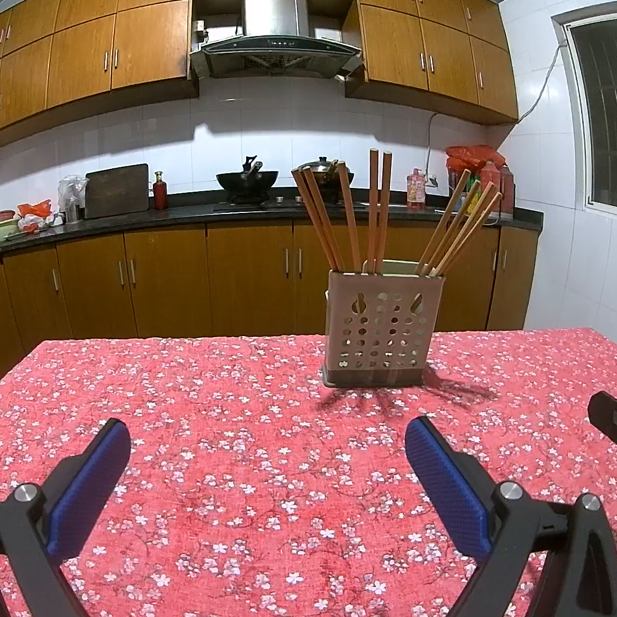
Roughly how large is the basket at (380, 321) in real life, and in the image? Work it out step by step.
Real span ≈ 15.2 cm
Edge pixels: (379, 386), (387, 259)
Span in pixels = sqrt((387 - 379)^2 + (386 - 259)^2) = 127 px
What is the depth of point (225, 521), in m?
0.220
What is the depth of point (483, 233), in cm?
144.0
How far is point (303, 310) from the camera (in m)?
1.540
